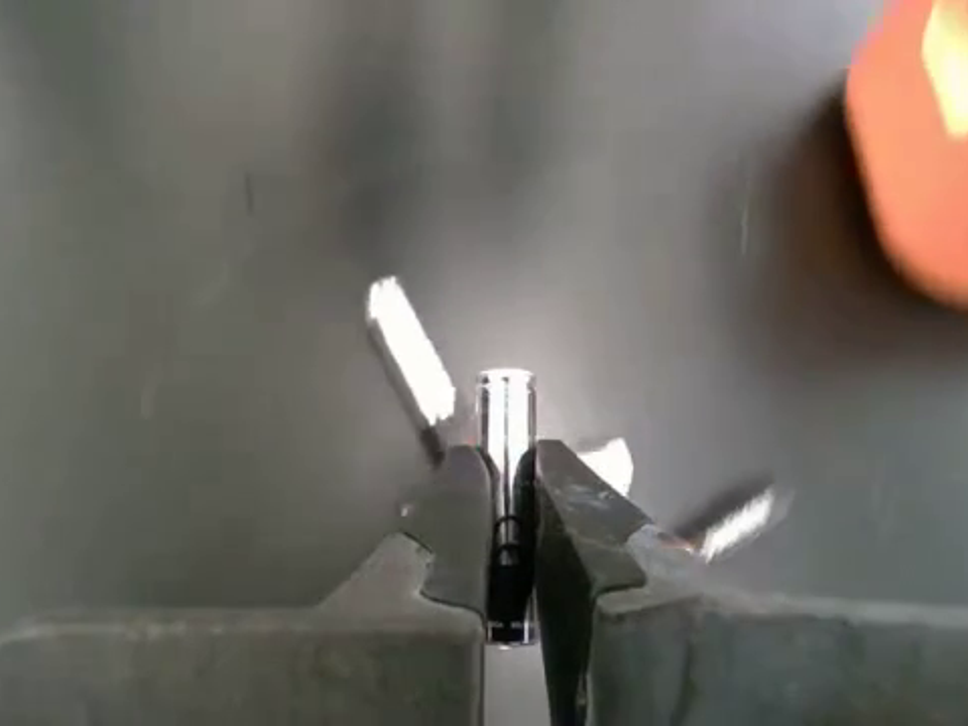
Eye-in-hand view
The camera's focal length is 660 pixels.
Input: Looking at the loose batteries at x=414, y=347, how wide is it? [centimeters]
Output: 1.3
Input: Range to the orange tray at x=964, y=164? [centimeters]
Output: 15.6
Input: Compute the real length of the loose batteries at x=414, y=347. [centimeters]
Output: 3.9
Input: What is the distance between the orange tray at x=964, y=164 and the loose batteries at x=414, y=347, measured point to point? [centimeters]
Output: 13.9
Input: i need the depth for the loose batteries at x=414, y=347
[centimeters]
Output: 15.3
